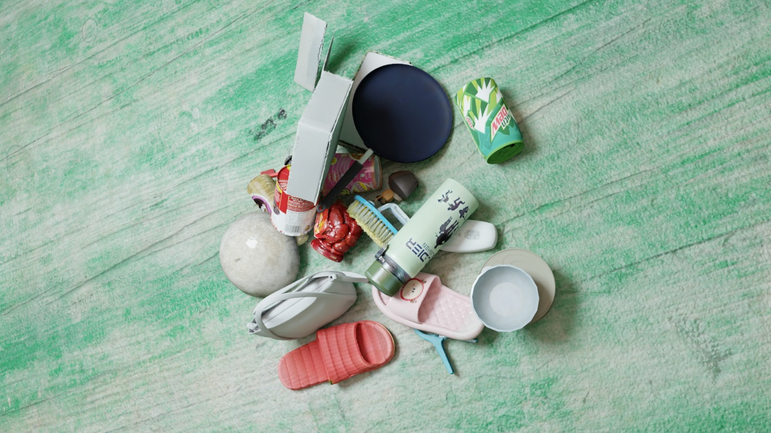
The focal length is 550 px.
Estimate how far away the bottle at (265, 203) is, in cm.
113.9
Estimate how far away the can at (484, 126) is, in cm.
101.5
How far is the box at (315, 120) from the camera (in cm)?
102.2
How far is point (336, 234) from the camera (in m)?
1.013
